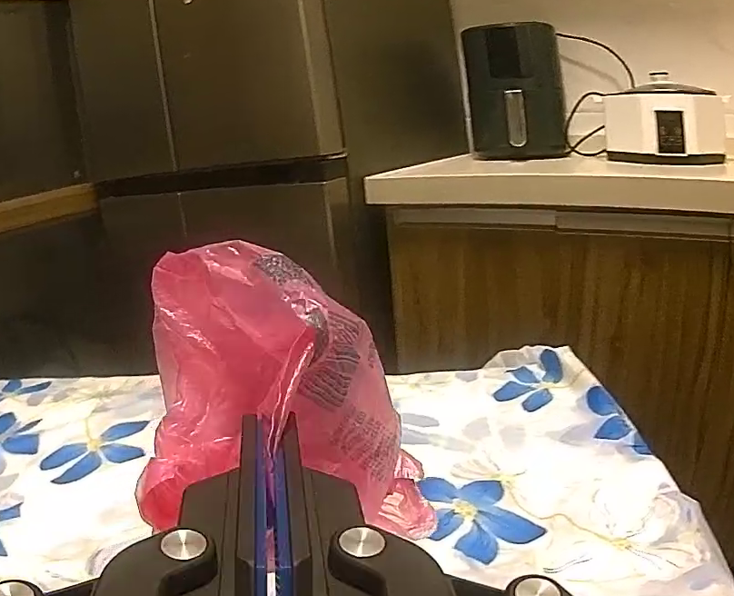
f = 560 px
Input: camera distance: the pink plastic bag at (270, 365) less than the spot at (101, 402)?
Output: yes
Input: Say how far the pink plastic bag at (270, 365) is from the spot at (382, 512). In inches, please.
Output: ~2.1 in
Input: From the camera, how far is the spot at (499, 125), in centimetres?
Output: About 112.1 cm from the camera.
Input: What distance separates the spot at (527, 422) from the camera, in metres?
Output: That's 0.475 m.
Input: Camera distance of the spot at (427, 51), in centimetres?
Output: Looks like 121.4 cm.
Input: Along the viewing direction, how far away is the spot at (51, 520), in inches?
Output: It's roughly 13.0 in from the lens.
